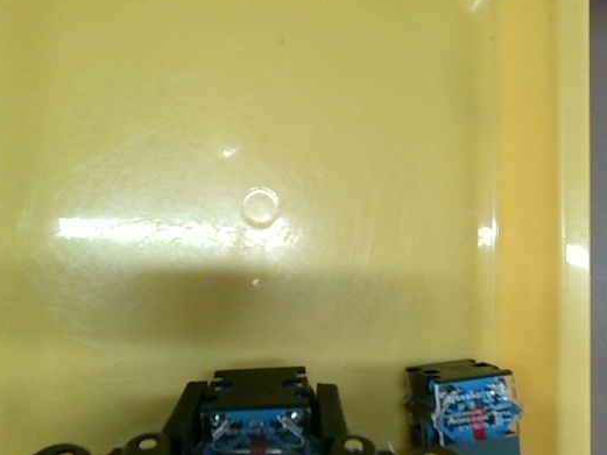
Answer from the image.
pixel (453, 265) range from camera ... 204 millimeters
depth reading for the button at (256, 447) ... 126 millimeters
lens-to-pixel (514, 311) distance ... 200 millimeters
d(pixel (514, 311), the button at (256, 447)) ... 132 millimeters
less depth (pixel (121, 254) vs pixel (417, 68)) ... Pixel (121, 254)
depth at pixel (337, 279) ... 192 millimeters
